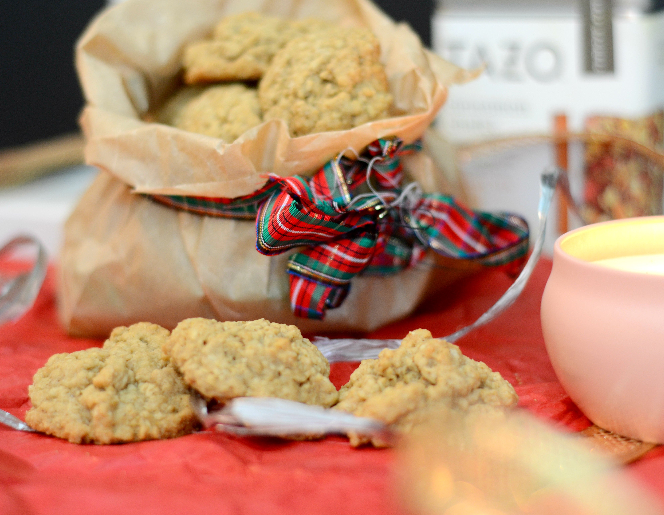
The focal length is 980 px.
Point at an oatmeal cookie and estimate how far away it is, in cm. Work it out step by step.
Location: (421, 385)
Edge pixels: (340, 394), (506, 381)
Apparent size = sqrt((506 - 340)^2 + (394 - 381)^2) = 167 px
Real size ≈ 6.2 cm
Distance = focal length * real size / apparent size = 980 * 6.2 / 167 = 36.4 cm
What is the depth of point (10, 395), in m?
0.407
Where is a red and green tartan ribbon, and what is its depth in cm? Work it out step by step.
Location: (360, 226)
Edge pixels: (150, 197), (527, 231)
Apparent size = sqrt((527 - 150)^2 + (231 - 197)^2) = 379 px
Real size ≈ 16.8 cm
Distance = focal length * real size / apparent size = 980 * 16.8 / 379 = 43.4 cm
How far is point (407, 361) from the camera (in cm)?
36.8
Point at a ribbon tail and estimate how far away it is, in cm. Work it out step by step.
Location: (328, 273)
Edge pixels: (291, 308), (372, 231)
Apparent size = sqrt((372 - 291)^2 + (308 - 231)^2) = 112 px
Real size ≈ 4.8 cm
Distance = focal length * real size / apparent size = 980 * 4.8 / 112 = 42.0 cm
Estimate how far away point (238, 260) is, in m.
0.439
